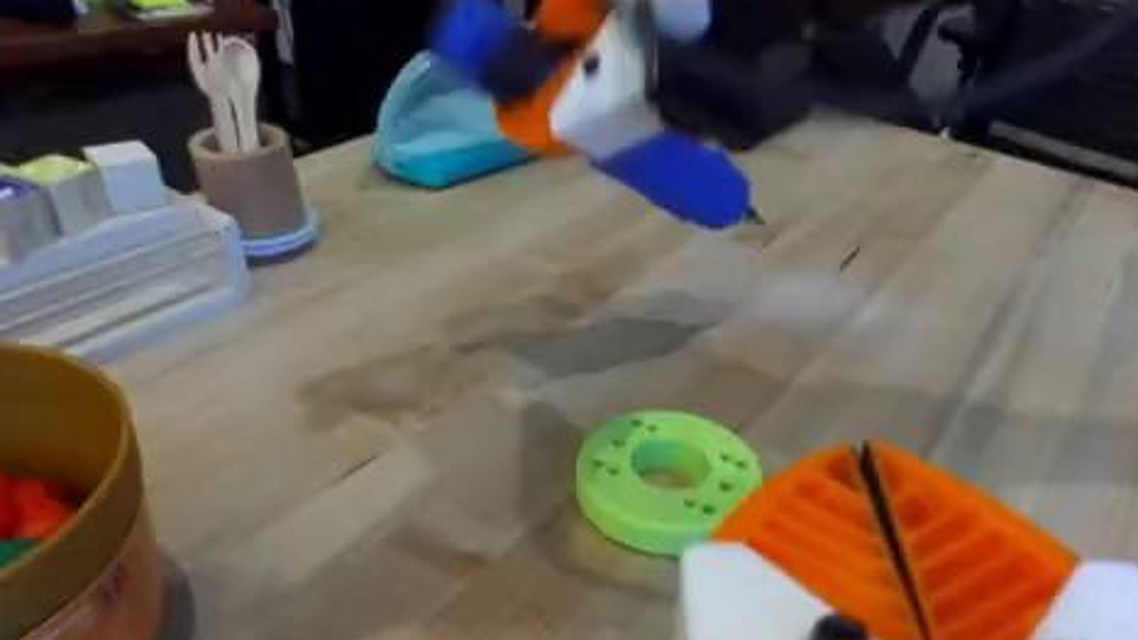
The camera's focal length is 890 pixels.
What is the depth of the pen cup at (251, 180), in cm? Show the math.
Real size ≈ 5.5 cm
Edge pixels: (203, 193), (293, 170)
Size in the image = √((293 - 203)² + (193 - 170)²) = 93 px
Depth = focal length · real size / size in the image = 890 · 5.5 / 93 = 52.6 cm
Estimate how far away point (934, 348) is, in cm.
57.2
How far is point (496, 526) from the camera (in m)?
0.40
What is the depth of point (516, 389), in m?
0.49
